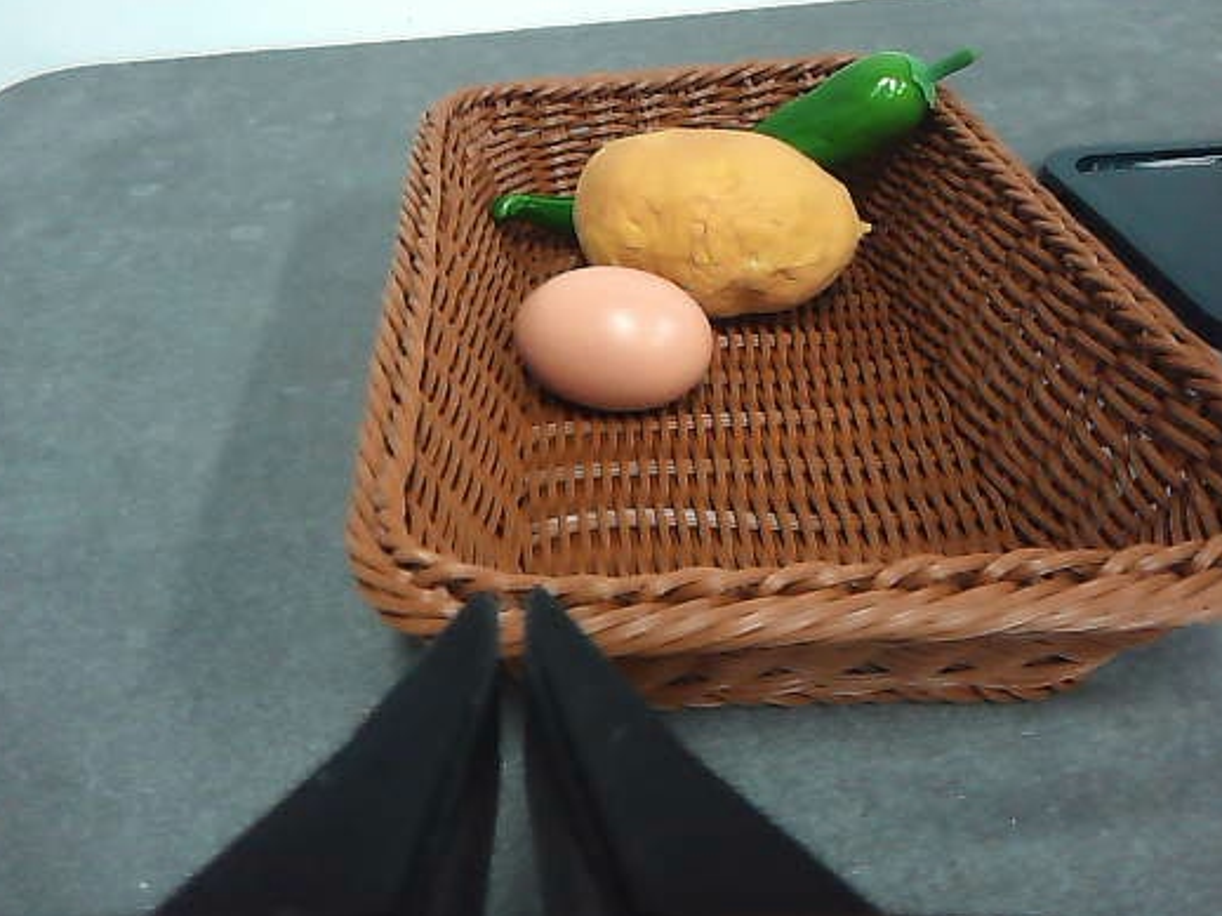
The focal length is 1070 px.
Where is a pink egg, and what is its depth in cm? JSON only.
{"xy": [618, 340], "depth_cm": 30.8}
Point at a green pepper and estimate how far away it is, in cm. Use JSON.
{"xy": [874, 100], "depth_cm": 37.6}
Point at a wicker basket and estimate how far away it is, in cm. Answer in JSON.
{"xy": [947, 481], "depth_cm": 29.6}
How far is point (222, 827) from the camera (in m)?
0.233
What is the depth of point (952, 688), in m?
0.243
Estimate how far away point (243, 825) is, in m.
0.233
